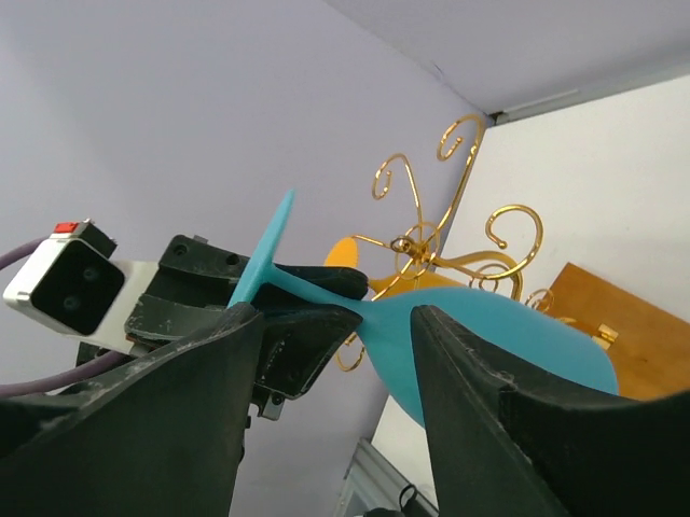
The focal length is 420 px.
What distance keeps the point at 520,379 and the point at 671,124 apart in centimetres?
66.1

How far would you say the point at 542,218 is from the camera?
685 mm

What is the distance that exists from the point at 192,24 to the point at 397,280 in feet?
1.786

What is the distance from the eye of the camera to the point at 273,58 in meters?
0.717

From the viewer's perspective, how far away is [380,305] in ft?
0.629

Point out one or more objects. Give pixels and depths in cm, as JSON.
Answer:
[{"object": "rack", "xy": [428, 257], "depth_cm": 37.6}]

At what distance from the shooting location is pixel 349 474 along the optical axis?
848 mm

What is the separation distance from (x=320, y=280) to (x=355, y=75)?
68.8cm

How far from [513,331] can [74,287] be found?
222mm

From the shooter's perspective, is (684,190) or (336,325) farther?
(684,190)

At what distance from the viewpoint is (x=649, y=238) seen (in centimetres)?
52.8

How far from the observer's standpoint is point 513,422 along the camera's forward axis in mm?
62

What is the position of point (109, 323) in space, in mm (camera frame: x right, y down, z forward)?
(-128, 38, 231)

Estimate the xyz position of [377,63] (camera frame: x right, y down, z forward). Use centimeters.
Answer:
(6.8, -36.6, 80.2)

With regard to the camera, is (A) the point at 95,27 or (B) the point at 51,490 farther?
(A) the point at 95,27

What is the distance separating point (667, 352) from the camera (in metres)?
0.448

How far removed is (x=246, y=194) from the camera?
0.719 metres

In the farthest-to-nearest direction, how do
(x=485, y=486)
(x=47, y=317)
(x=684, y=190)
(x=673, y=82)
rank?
(x=673, y=82)
(x=684, y=190)
(x=47, y=317)
(x=485, y=486)
